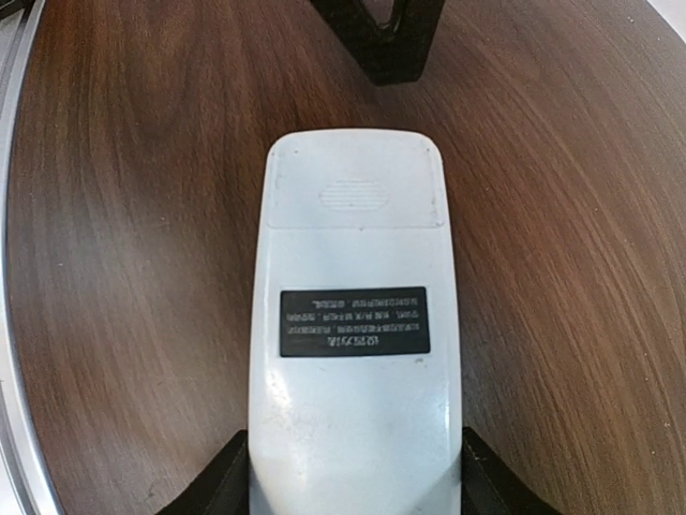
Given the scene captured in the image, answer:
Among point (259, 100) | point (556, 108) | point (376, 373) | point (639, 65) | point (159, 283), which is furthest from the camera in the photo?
point (639, 65)

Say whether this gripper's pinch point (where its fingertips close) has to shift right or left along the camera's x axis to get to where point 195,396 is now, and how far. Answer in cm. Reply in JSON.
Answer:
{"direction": "left", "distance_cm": 4.8}

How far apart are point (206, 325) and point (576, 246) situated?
0.484 ft

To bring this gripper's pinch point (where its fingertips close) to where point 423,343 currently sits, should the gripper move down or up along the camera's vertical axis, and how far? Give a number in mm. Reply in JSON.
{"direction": "up", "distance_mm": 33}

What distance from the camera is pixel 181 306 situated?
106 mm

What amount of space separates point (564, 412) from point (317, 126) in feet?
0.477

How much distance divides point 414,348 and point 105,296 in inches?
3.90

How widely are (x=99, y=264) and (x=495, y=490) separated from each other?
0.134m

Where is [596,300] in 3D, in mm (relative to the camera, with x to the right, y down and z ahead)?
(105, 19, 129)

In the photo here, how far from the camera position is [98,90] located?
128 millimetres

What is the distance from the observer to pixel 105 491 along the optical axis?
0.082 m

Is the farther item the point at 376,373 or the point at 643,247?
the point at 643,247

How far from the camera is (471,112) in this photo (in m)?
0.150

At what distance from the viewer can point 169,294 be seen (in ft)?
0.350

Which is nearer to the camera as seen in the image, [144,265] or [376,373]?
[376,373]

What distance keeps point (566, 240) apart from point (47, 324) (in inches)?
8.04

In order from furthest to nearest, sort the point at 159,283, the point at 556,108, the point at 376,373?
the point at 556,108 → the point at 159,283 → the point at 376,373

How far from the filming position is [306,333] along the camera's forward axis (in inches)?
3.40

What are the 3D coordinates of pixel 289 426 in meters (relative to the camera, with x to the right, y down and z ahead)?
(-0.014, 0.040, 0.079)

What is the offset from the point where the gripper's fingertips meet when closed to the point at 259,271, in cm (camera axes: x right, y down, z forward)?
(-2.5, -5.0, 0.1)

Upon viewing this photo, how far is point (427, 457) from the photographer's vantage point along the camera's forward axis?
0.076m

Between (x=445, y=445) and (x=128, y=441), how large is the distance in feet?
0.309

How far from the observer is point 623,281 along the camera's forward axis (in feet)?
0.441

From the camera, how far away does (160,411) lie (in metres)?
0.094

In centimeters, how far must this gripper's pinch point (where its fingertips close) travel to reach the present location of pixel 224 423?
3.9

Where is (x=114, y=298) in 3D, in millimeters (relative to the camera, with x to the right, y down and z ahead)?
(-78, 14, 103)

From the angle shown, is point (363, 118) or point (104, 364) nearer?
point (104, 364)
